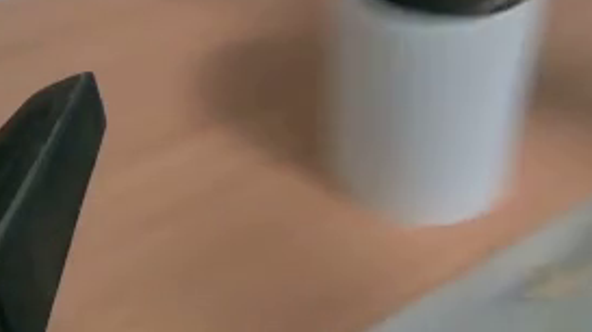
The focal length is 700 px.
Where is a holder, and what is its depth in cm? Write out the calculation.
Position in the image: (428, 55)
Opposite edges: (331, 61), (532, 77)
Size in the image = √((532 - 331)² + (77 - 61)²) = 202 px
True size ≈ 13.7 cm
Depth = focal length × true size / size in the image = 700 × 13.7 / 202 = 47.5 cm
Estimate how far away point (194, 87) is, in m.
0.671
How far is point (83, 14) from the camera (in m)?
0.763
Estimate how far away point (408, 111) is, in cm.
46.9
